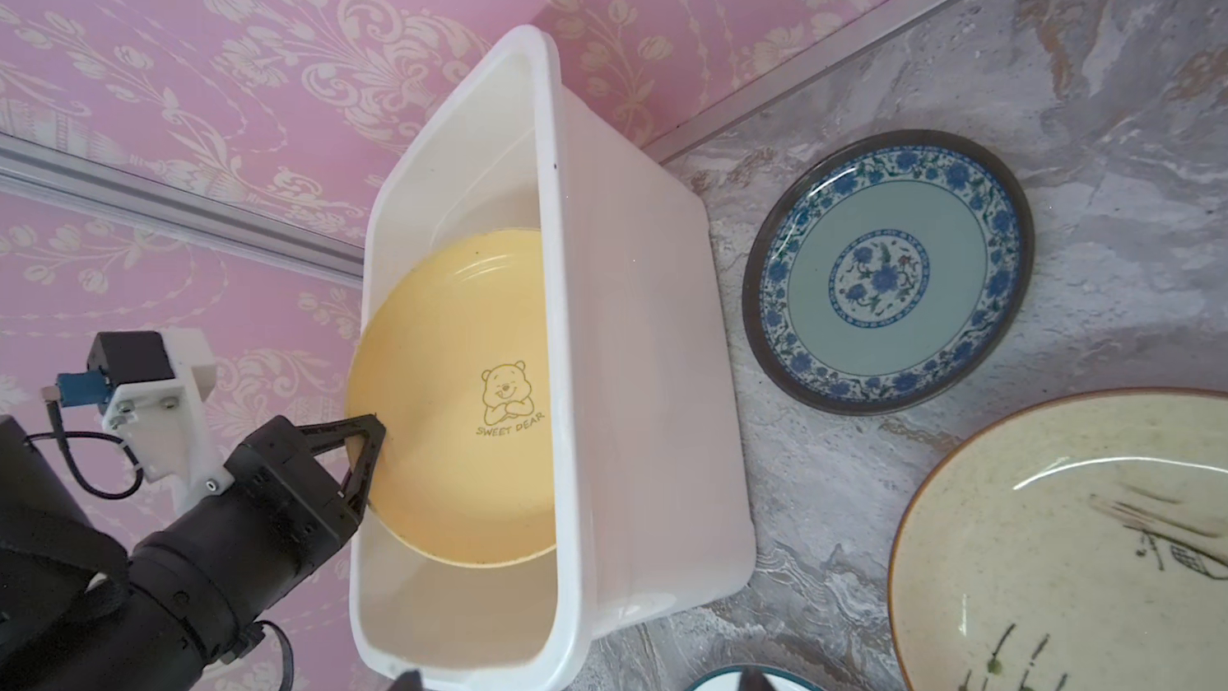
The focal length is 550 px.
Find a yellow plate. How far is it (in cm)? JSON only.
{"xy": [448, 375], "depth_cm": 37.7}
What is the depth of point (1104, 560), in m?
0.234
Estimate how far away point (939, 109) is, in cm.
31.1
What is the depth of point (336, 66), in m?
0.424
